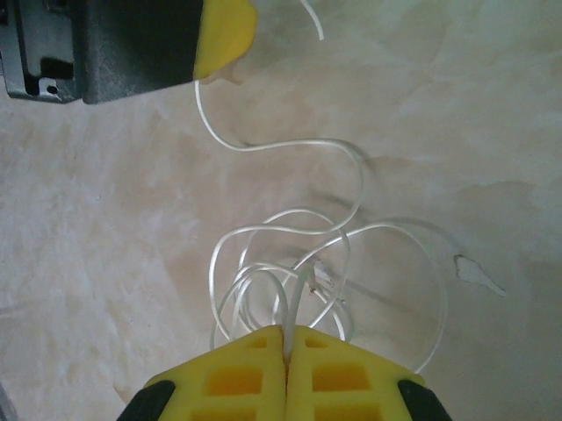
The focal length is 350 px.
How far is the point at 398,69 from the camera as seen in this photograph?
5.07 inches

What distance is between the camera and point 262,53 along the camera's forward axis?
171 mm

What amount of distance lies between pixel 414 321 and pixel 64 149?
0.292 meters

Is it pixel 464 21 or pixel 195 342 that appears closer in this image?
pixel 464 21

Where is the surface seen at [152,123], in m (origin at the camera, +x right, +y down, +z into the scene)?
(-0.081, -0.057, 0.215)

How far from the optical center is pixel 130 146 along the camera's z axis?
0.225 metres

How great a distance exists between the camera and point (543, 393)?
9.1cm

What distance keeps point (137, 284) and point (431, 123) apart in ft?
0.561

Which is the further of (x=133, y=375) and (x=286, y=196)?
(x=133, y=375)

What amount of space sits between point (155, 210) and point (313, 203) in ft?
0.338

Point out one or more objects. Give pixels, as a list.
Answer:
- pale white cable [282,293]

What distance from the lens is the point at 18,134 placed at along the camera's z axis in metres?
0.348

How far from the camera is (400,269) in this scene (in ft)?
0.383

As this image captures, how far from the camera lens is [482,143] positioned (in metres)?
0.109

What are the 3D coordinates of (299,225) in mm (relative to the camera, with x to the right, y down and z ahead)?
(7, 5, 142)

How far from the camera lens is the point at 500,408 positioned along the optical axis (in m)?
0.095

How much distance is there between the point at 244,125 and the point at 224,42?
0.168ft

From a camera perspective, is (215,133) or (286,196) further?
(215,133)
